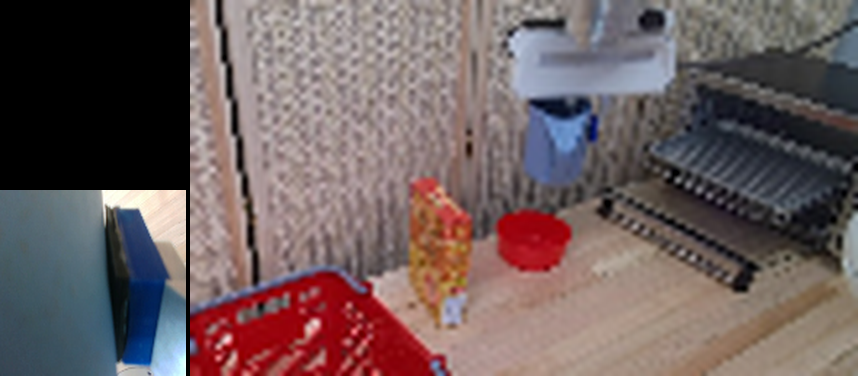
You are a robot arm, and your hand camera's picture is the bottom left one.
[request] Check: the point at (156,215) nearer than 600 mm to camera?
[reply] Yes.
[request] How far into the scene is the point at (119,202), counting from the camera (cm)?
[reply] About 29.7 cm.
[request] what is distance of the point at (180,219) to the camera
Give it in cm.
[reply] About 31.6 cm.
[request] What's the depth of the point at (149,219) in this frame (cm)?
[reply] About 31.4 cm.
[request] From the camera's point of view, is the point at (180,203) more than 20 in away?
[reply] No.
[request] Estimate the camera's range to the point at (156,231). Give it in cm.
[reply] About 32.5 cm.
